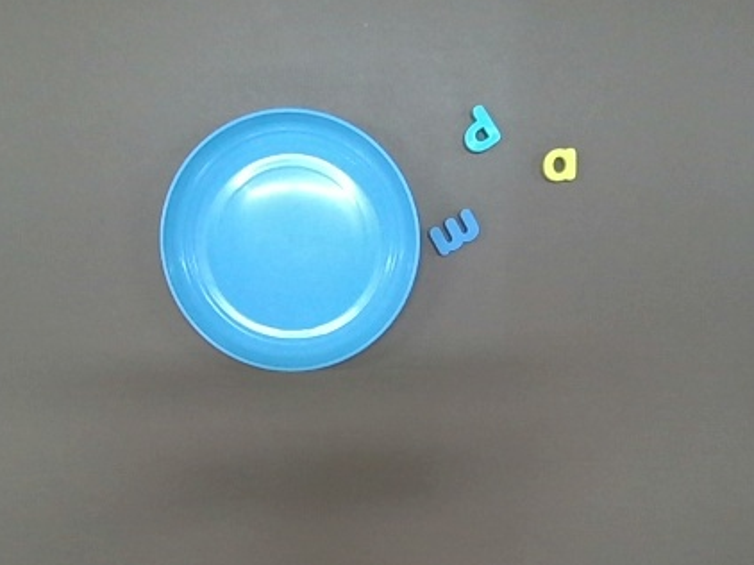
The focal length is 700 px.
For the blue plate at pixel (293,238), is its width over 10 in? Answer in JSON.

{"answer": false}

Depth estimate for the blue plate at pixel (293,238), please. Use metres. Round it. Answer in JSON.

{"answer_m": 0.55}

